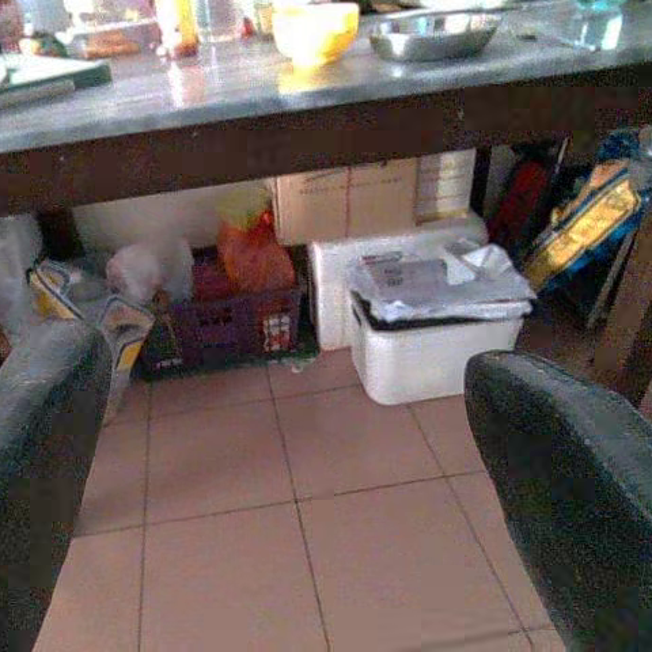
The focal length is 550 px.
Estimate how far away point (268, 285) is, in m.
1.242
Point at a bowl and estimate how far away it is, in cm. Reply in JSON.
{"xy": [311, 33], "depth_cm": 62.6}
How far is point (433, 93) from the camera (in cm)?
57.4
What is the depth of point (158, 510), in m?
1.017
